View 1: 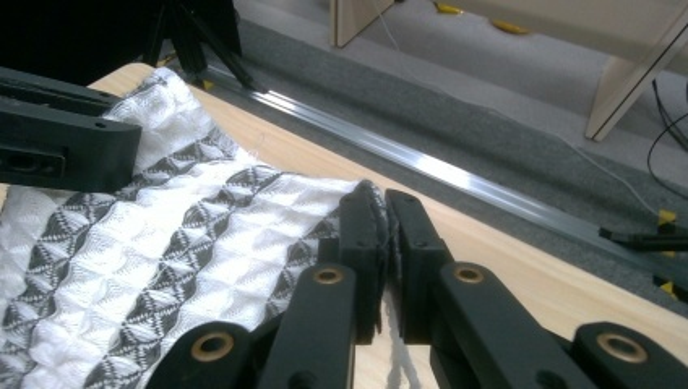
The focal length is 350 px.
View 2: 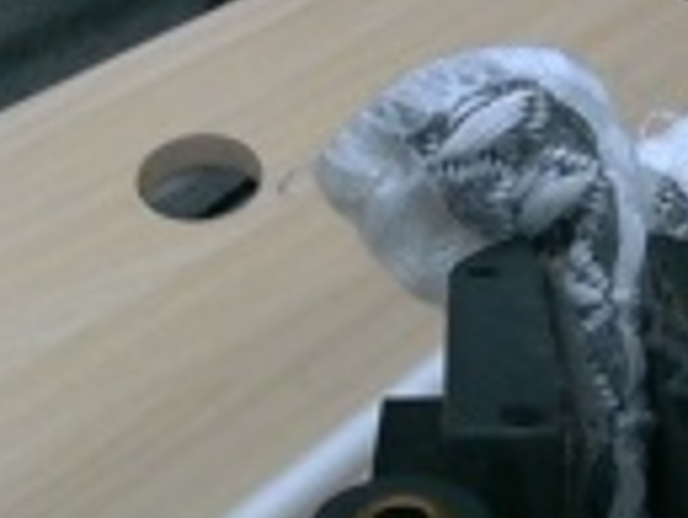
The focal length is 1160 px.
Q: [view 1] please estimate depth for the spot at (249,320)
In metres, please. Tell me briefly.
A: 0.10 m or so.
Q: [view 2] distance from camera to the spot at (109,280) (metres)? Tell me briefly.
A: Its depth is about 0.44 m.
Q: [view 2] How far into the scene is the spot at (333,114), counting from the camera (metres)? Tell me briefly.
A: About 0.50 m.
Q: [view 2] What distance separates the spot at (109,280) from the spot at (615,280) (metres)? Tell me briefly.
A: I get 0.36 m.
